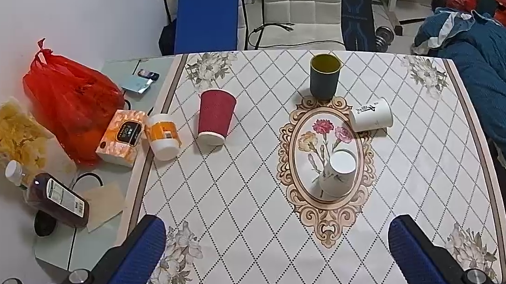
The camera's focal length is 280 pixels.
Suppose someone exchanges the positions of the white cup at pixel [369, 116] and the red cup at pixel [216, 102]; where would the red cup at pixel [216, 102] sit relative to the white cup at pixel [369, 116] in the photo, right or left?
Right

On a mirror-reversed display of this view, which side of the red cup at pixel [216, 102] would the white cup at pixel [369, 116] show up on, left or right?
Left

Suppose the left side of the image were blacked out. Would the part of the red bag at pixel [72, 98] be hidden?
Yes

